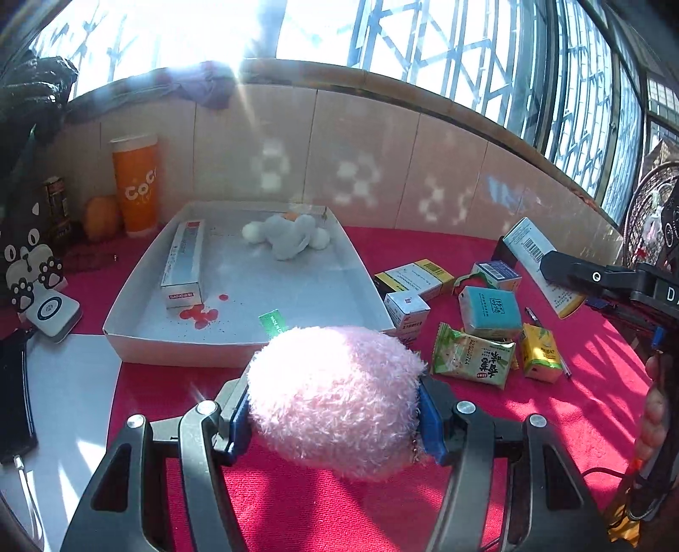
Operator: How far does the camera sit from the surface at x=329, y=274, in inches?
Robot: approximately 13.4 in
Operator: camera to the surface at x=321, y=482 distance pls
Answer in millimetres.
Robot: approximately 140 mm
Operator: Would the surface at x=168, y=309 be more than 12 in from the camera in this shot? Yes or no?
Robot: no
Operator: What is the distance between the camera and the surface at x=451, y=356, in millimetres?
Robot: approximately 228 mm
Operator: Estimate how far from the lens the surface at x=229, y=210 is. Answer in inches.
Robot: approximately 16.1 in
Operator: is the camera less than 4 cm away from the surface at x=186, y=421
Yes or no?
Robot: no
